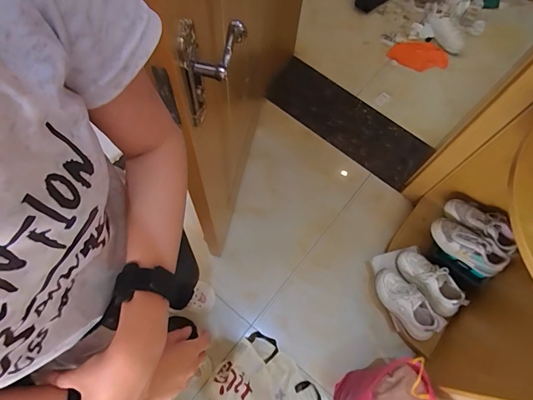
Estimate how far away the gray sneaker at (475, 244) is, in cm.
114.8
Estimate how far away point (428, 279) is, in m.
1.140
